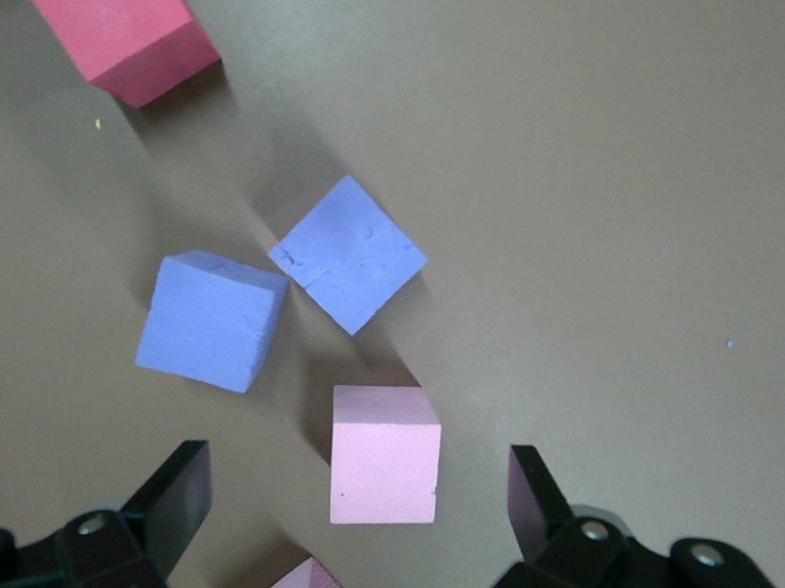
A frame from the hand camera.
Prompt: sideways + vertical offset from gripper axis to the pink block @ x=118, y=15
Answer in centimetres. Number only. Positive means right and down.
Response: (-12.1, -18.1)

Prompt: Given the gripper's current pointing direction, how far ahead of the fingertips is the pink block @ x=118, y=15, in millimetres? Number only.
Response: 92

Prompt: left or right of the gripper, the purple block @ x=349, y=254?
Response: left

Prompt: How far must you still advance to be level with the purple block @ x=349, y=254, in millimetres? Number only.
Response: 108

